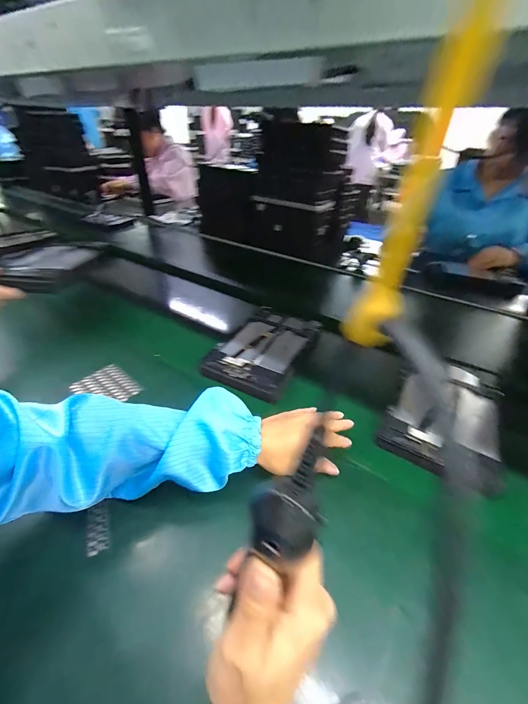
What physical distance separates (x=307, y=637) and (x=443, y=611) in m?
0.276

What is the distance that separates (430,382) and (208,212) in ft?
3.477

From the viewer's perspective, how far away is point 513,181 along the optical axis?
3.088 ft

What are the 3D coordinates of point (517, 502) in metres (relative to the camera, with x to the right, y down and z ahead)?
(0.297, 0.176, 0.342)

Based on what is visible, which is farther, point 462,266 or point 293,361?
point 462,266

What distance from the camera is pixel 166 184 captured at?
5.501ft

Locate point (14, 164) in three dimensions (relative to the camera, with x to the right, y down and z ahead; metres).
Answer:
(-1.667, -1.251, 1.952)

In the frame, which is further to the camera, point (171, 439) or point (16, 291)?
point (16, 291)

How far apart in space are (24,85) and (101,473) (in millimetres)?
994

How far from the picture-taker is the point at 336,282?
0.968m

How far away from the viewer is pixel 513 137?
33.84 inches

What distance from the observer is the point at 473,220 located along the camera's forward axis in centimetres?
105.8

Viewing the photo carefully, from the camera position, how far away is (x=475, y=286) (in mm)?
923

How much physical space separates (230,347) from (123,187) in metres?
1.782

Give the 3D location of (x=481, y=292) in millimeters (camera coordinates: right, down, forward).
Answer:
(688, -189, 922)

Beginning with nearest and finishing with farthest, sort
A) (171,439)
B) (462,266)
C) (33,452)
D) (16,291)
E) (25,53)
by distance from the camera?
(33,452) → (171,439) → (25,53) → (16,291) → (462,266)

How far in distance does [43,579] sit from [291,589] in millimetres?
292

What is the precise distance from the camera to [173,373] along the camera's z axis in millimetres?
563

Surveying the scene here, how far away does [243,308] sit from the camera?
2.732ft

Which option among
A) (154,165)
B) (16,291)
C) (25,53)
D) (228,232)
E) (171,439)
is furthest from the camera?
(154,165)

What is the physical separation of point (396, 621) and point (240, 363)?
397mm

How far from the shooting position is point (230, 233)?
110.5 centimetres

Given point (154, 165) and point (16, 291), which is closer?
point (16, 291)
